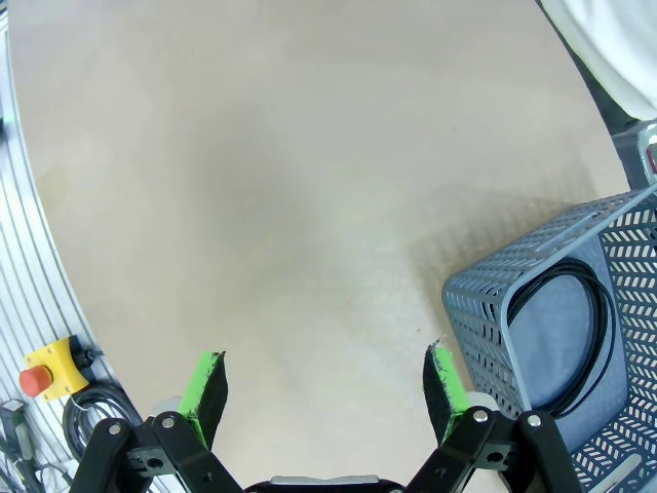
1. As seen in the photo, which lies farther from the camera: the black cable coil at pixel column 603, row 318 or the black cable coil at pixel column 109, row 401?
the black cable coil at pixel column 109, row 401
